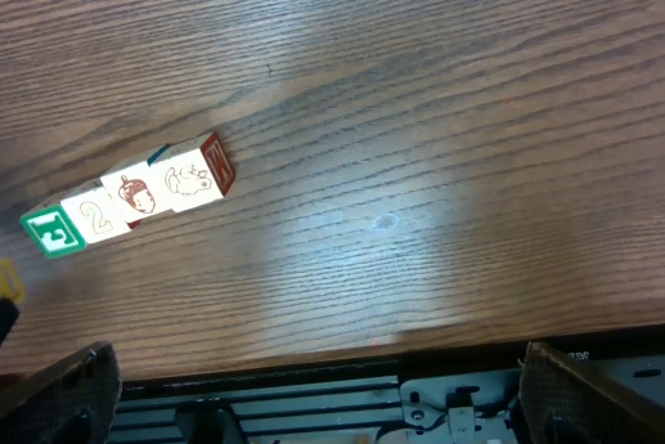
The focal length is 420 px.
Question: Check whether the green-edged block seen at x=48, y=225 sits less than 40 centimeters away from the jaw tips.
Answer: yes

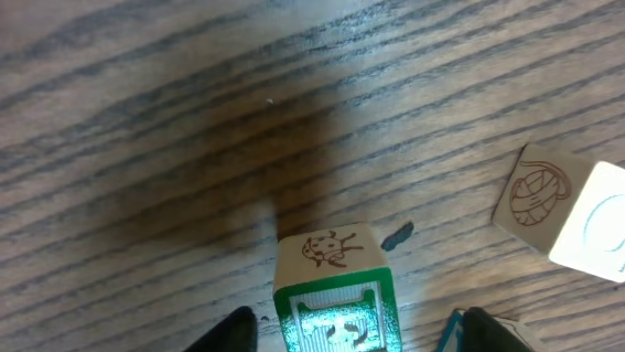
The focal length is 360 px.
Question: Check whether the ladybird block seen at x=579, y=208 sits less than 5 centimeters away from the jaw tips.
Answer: no

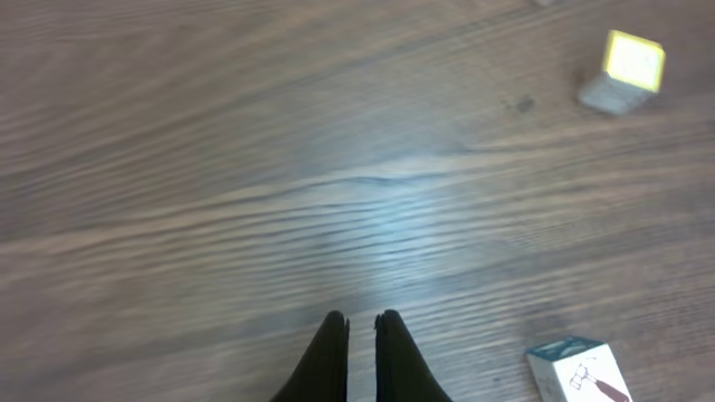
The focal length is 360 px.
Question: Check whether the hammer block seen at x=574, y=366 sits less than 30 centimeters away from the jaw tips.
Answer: yes

